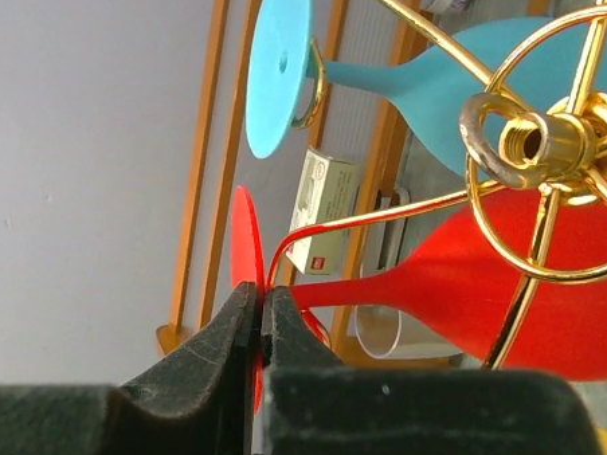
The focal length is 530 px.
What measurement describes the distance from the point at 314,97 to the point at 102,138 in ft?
1.636

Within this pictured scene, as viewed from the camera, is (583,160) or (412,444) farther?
(583,160)

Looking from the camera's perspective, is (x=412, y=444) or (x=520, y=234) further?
(x=520, y=234)

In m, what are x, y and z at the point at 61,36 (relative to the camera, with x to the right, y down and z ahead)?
(-0.275, -0.216, 0.587)

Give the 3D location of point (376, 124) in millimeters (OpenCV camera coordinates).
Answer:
(63, -89, 460)

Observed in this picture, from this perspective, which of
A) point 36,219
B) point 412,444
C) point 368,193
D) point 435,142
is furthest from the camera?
point 36,219

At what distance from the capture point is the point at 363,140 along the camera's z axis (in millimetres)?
489

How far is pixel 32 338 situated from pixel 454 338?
56.9 cm

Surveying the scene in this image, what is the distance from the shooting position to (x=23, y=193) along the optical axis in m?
0.583

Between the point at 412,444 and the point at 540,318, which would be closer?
the point at 412,444

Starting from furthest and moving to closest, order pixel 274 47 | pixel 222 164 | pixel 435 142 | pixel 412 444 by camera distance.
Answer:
1. pixel 222 164
2. pixel 435 142
3. pixel 274 47
4. pixel 412 444

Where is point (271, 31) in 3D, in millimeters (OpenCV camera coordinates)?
(-13, -79, 212)

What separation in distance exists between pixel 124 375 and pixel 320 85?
0.579 metres

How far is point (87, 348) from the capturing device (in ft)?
2.079

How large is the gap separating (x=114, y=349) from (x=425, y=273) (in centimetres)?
56.2

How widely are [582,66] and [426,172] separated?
0.539 metres

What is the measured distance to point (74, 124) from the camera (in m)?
0.600

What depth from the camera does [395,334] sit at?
364 mm

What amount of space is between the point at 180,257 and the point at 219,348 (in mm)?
417

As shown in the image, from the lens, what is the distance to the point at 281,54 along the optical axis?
201 millimetres

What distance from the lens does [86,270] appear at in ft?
2.043

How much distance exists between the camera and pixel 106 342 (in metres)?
0.643

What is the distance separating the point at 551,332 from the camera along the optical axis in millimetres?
171
